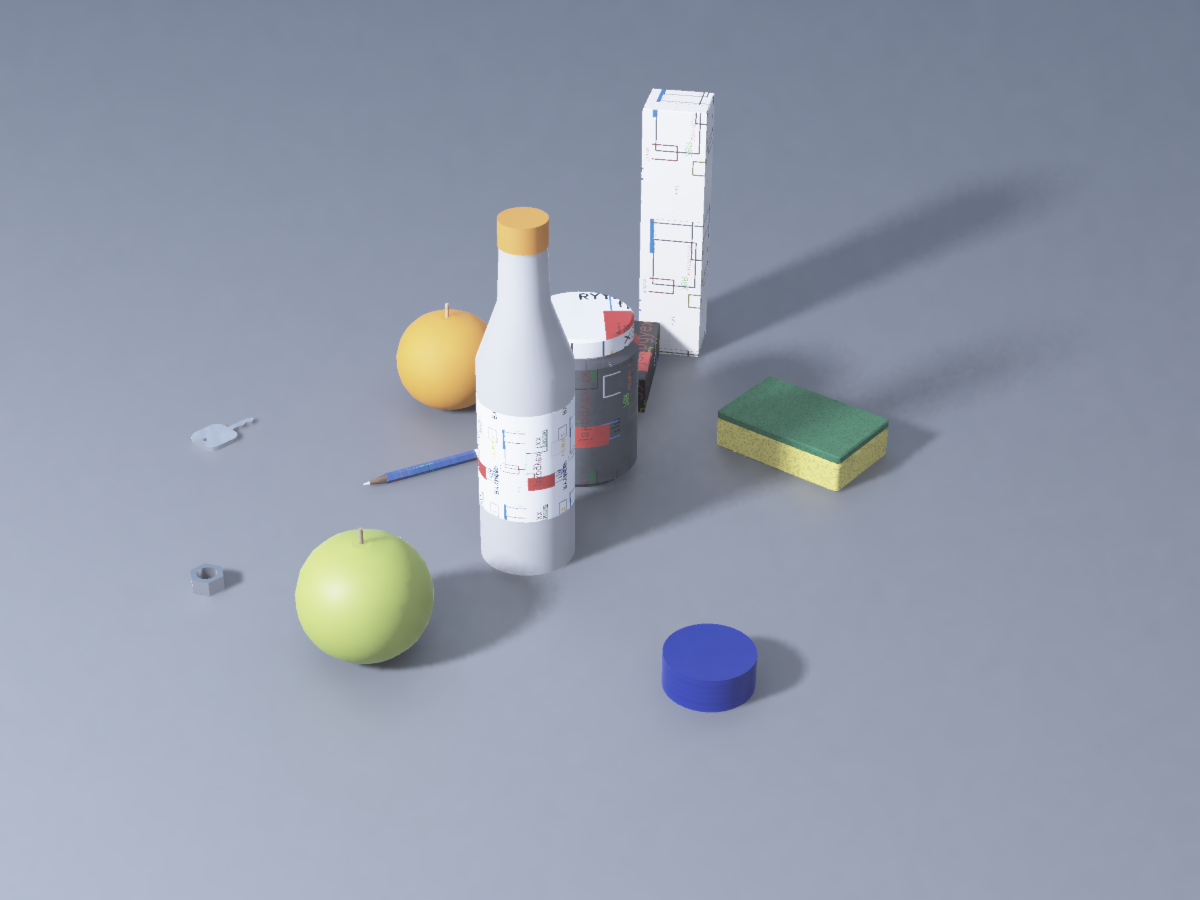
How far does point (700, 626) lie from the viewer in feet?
3.79

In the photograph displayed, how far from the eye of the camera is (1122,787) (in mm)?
1069

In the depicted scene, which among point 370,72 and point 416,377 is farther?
point 370,72

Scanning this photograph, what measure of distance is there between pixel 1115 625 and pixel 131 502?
636 mm

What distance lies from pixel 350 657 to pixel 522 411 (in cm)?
17.7

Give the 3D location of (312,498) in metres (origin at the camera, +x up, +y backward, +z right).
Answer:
(-0.032, -1.311, -0.191)

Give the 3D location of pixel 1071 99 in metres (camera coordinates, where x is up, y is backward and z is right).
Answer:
(0.344, -1.936, 0.462)

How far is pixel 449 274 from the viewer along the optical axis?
1598 millimetres

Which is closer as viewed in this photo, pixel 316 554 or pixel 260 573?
pixel 316 554

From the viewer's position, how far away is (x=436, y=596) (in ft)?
3.99

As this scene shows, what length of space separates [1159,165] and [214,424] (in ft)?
3.00

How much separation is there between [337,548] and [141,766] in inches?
6.40

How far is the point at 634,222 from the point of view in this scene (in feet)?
5.53

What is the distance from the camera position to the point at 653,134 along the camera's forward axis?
1395 millimetres

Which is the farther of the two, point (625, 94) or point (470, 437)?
point (625, 94)

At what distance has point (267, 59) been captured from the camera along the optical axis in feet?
6.62

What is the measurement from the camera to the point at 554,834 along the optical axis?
1.03 metres
